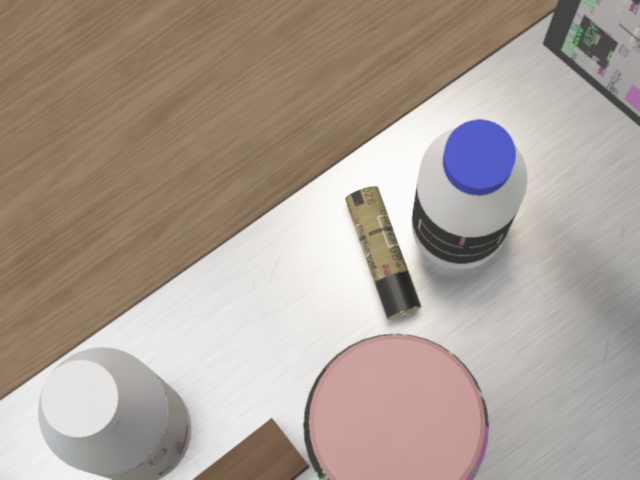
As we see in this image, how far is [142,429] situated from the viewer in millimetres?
611

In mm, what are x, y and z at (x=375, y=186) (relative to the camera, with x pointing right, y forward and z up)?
(28, 738, 27)

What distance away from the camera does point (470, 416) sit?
2.067 feet

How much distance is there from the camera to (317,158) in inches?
62.33

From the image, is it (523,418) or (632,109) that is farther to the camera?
(523,418)

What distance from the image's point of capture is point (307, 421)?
25.57 inches

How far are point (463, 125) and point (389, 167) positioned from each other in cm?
13.6

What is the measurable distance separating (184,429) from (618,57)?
272 millimetres

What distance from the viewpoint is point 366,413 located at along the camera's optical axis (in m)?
0.631

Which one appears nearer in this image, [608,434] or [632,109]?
[632,109]

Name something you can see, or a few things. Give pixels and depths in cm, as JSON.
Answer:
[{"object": "bottle", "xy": [113, 416], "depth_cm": 57.7}]

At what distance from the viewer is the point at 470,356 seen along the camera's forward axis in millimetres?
734

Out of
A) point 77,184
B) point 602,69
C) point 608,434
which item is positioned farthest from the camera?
point 77,184

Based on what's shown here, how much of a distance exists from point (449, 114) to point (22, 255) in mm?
899

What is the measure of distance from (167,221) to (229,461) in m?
0.886

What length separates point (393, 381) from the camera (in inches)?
24.96

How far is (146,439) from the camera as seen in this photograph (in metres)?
0.616

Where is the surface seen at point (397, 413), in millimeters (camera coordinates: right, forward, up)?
(33, 631, -74)
